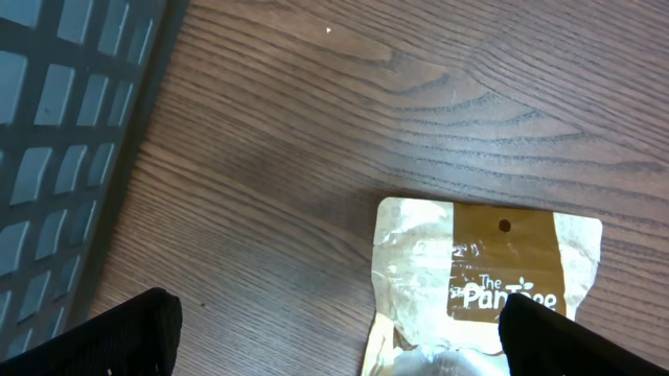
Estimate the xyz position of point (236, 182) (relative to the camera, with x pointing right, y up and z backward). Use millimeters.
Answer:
(-70, 5, -239)

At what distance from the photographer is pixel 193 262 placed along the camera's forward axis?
9.84 inches

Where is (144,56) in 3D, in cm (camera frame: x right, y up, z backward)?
(-10.8, 7.5, -19.0)

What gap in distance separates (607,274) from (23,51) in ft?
1.084

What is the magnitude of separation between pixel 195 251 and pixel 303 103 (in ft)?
0.435

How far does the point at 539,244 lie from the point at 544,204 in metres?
0.038

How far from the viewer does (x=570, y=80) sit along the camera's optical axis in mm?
214

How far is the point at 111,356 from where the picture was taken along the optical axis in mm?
72

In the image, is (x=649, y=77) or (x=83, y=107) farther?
(x=649, y=77)

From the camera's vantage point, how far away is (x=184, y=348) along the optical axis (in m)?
0.259

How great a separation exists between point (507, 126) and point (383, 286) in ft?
0.429

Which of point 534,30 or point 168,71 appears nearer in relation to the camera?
point 534,30

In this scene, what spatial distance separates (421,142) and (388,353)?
150mm

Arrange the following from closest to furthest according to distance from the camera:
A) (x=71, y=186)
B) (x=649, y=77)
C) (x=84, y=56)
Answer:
1. (x=84, y=56)
2. (x=71, y=186)
3. (x=649, y=77)

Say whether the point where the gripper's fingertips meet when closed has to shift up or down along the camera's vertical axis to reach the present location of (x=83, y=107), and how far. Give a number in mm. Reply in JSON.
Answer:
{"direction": "up", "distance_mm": 72}

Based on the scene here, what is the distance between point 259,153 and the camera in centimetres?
23.6

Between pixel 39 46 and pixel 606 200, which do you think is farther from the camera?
pixel 606 200

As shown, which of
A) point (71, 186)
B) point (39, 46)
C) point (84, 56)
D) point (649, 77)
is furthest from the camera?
point (649, 77)

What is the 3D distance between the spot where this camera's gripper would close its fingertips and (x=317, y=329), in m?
0.168

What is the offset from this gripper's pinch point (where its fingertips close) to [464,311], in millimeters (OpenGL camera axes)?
(74, -36, -96)

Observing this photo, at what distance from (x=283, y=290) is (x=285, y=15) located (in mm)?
191

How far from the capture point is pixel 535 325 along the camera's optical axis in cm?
7.9

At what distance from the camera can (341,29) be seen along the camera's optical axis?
0.726 feet

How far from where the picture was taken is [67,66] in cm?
14.0

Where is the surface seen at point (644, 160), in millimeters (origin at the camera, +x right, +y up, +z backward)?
(198, 18, -216)

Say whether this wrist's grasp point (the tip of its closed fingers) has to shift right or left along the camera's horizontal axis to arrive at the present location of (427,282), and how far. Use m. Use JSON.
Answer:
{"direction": "right", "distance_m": 0.052}

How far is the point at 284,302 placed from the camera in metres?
0.247
